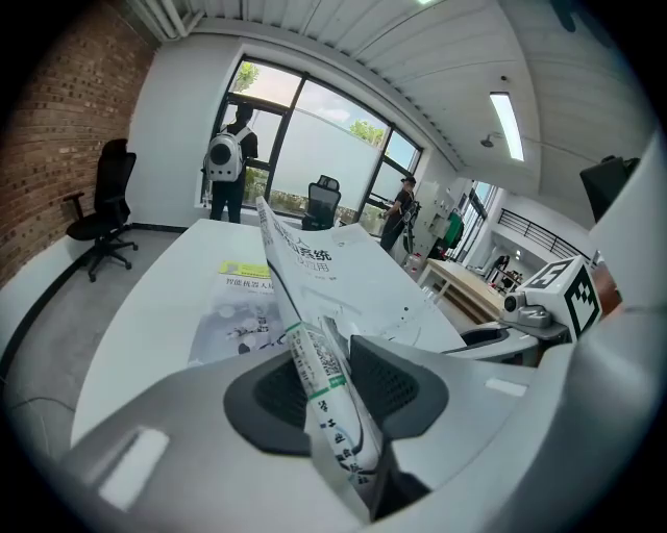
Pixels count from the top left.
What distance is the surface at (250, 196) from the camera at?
6.6 feet
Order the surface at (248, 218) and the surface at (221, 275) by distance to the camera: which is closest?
the surface at (221, 275)
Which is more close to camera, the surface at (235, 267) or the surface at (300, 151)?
the surface at (235, 267)
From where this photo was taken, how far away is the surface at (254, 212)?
6.6 feet
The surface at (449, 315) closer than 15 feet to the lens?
yes
